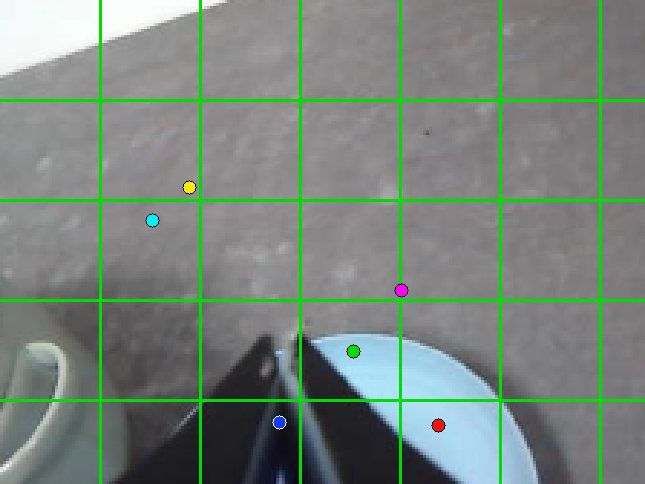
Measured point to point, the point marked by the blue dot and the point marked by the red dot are 11.6 inches apart.
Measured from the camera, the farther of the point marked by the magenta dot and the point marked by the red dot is the point marked by the magenta dot.
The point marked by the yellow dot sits 24.4 inches from the camera.
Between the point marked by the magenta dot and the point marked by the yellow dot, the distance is 8.7 inches.
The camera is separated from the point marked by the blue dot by 4.5 inches.
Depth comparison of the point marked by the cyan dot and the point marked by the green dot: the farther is the point marked by the cyan dot.
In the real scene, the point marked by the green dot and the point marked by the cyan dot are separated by 9.6 inches, point to point.
